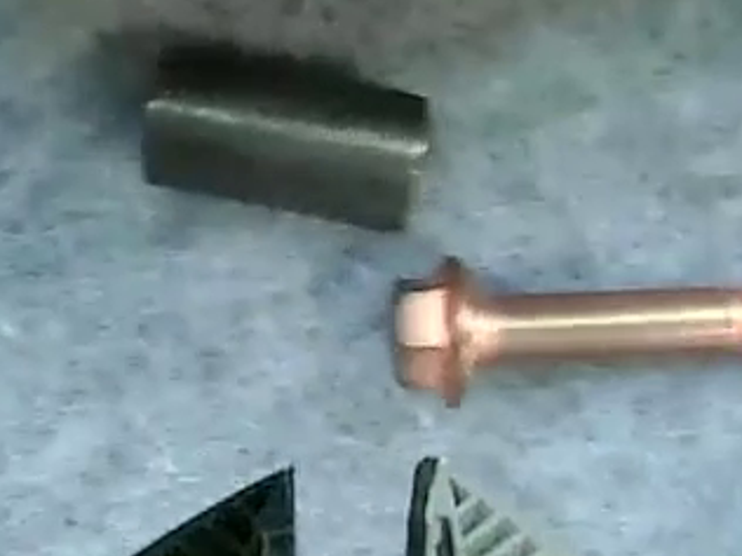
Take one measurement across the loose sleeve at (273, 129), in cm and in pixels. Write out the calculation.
Actual size ≈ 3.5 cm
Endpoints: (143, 103), (426, 160)
Apparent size = √((426 − 143)² + (160 − 103)²) = 289 px
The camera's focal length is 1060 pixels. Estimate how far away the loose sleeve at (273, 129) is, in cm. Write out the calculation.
Distance = focal length × actual size / apparent size = 1060 × 3.5 / 289 = 12.8 cm
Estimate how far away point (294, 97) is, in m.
0.128
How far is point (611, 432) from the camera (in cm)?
15.8
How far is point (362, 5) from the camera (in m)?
0.136
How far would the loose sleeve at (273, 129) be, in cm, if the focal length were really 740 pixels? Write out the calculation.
Distance = focal length × actual size / apparent size = 740 × 3.5 / 289 = 9.0 cm
